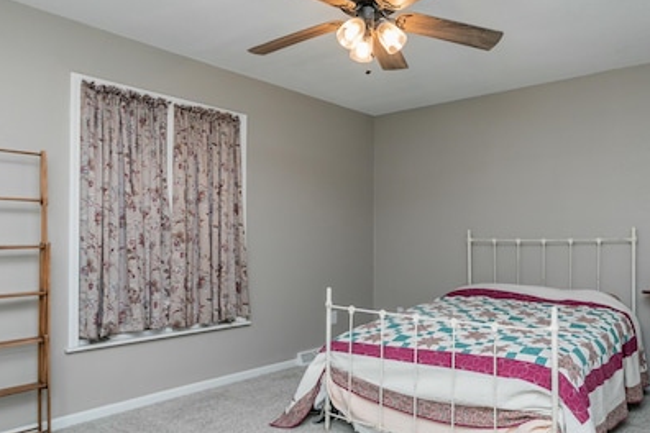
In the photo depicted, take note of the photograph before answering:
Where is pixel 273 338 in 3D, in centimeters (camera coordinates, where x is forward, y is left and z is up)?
(449, 44, -108)

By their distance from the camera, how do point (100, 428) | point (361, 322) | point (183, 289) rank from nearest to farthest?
point (100, 428) < point (183, 289) < point (361, 322)

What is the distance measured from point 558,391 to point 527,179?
103 inches

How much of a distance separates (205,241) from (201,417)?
126 cm

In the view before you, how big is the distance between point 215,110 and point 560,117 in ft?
9.36

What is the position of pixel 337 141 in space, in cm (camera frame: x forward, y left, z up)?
(518, -14, 75)

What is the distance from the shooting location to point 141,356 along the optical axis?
3.63 m

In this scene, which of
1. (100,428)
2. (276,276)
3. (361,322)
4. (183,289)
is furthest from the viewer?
(361,322)

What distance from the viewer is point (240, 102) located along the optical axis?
170 inches

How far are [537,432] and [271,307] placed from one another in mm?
2695

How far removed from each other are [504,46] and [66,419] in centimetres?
378

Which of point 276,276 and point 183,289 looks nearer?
point 183,289

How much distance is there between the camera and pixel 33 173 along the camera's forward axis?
321 cm

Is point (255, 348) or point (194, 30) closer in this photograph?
point (194, 30)

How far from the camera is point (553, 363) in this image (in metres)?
2.16

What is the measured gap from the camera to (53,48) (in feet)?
10.9

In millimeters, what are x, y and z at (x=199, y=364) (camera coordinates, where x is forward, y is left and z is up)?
(3942, 948, -1140)

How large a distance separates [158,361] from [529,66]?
3.56 metres

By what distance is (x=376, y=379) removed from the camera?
2.81 metres

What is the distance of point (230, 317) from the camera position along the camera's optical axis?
4111mm

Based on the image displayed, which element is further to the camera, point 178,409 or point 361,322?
point 361,322

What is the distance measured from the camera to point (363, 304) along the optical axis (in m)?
5.39

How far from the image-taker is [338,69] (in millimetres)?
4156
